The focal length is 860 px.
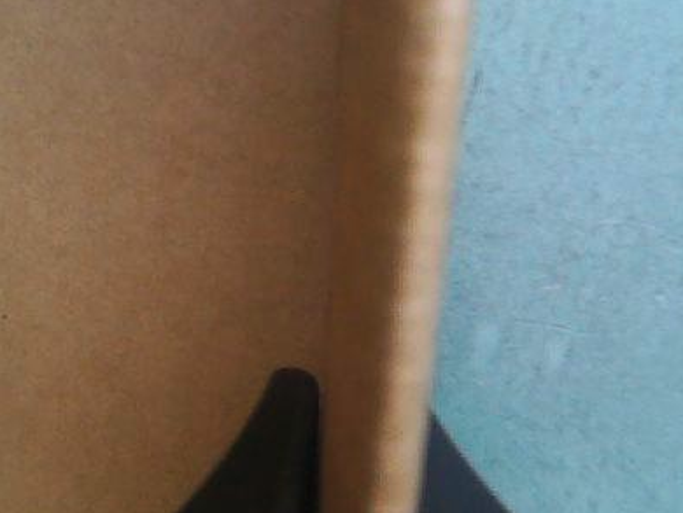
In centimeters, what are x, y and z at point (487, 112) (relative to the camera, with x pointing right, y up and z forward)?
(4.7, 4.6, 27.5)

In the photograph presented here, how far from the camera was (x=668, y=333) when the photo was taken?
0.885 ft

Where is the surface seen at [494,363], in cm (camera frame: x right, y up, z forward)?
(4.7, -3.3, 26.8)

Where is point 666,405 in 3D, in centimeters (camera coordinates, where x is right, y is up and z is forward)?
(9.8, -4.5, 26.8)

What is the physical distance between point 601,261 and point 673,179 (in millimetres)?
35

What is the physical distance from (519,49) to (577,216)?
0.057m

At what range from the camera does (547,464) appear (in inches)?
10.47

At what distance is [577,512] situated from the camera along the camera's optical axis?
26.5 cm

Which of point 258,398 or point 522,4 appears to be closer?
point 258,398

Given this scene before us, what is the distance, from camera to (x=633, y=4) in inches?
10.96

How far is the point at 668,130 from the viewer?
0.902ft

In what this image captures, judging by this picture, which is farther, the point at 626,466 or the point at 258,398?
the point at 626,466

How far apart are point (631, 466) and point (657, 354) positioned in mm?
35

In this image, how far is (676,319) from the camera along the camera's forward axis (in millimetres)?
270

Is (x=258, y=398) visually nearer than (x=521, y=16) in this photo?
Yes

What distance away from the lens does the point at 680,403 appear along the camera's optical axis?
0.268 m

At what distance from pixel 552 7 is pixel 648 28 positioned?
31 millimetres

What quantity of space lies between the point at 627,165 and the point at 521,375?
0.074 m

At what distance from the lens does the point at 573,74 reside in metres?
0.277

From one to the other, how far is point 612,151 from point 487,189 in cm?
4.1

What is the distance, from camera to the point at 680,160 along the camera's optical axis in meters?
0.274
